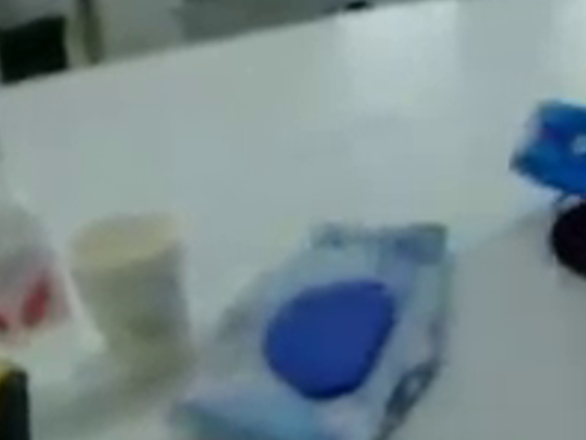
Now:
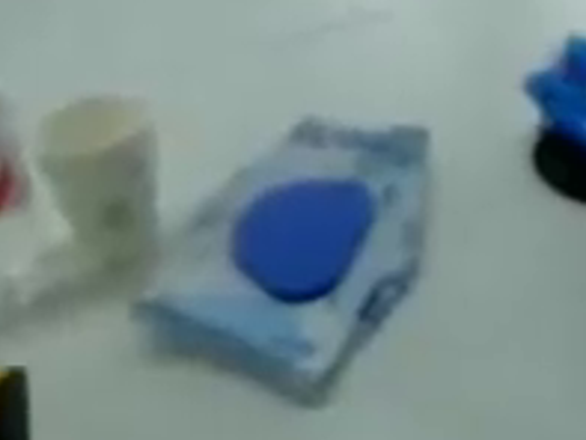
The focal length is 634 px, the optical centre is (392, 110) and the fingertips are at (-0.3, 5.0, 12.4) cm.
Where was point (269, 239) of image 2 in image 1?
[297, 340]
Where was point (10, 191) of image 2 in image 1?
[47, 305]
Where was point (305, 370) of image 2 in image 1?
out of view
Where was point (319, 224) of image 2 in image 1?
[345, 323]
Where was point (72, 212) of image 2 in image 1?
[108, 323]
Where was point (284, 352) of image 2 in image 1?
out of view
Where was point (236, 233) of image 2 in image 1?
[266, 336]
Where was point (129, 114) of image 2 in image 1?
[158, 230]
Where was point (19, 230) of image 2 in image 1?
[57, 340]
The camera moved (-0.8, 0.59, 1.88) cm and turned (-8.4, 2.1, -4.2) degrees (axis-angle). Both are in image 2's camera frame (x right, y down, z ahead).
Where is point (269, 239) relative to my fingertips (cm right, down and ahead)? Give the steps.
Same point in image 1: (297, 340)
Lens distortion: too large to triangulate
Depth by eye ≈ 35.4 cm
Right of the camera ≈ -7.1 cm
Down from the camera ≈ 7.4 cm
From the fingertips = (right, down, depth) − fingertips = (-7.1, 7.4, 35.4) − (-0.3, 5.0, 12.4) = (-6.8, 2.4, 23.0) cm
Between the fingers? no
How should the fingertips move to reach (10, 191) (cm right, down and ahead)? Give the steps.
Same point in image 1: (47, 305)
Lens distortion: too large to triangulate
Depth by eye ≈ 27.5 cm
Right of the camera ≈ -19.3 cm
Down from the camera ≈ 4.1 cm
From the fingertips = (right, down, depth) − fingertips = (-19.3, 4.1, 27.5) − (-0.3, 5.0, 12.4) = (-19.0, -0.9, 15.1) cm
Between the fingers? no
